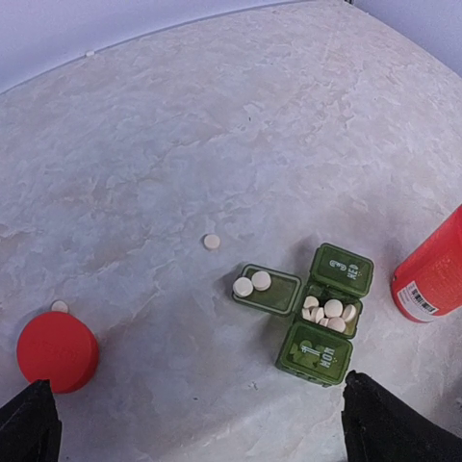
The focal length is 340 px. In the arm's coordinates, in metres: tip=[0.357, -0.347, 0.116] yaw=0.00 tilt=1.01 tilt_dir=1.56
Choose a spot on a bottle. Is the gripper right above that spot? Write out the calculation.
Bottle: pixel (456, 265)
Spot straight below the gripper: (196, 410)
Offset right in the image ~ 0.148 m
Offset up in the image ~ 0.056 m
Image right, in the arm's axes = (cos(yaw), sin(yaw)) = (cos(0.00), sin(0.00)) = (1.000, 0.000)
Image up, in the arm's axes = (-sin(yaw), cos(yaw)) = (0.000, 1.000)
Move = offset right * image right + offset up * image up = 0.148 * (1.000, 0.000) + 0.056 * (0.000, 1.000) = (0.148, 0.056) m
Target = tip + move = (0.357, -0.347) + (0.148, 0.056) = (0.505, -0.291) m
Length of the move = sqrt(0.148**2 + 0.056**2) = 0.158 m
Lined up (within 0.02 m)? 0.158 >= 0.02, so no
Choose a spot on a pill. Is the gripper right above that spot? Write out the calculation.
Pill: pixel (243, 286)
Spot straight below the gripper: (196, 410)
Offset right in the image ~ 0.031 m
Offset up in the image ~ 0.075 m
Image right, in the arm's axes = (cos(yaw), sin(yaw)) = (cos(0.00), sin(0.00)) = (1.000, 0.000)
Image up, in the arm's axes = (-sin(yaw), cos(yaw)) = (0.000, 1.000)
Move = offset right * image right + offset up * image up = 0.031 * (1.000, 0.000) + 0.075 * (0.000, 1.000) = (0.031, 0.075) m
Target = tip + move = (0.357, -0.347) + (0.031, 0.075) = (0.388, -0.272) m
Length of the move = sqrt(0.031**2 + 0.075**2) = 0.081 m
Lined up (within 0.02 m)? 0.081 >= 0.02, so no
